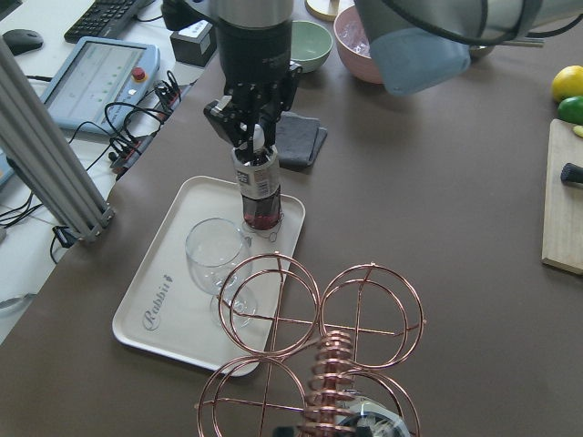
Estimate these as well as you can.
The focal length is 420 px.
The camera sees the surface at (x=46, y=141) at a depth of 53cm.
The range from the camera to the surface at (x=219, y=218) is 65cm.
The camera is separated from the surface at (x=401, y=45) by 38cm.
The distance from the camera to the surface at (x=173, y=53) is 111cm.
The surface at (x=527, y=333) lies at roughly 61cm from the camera.
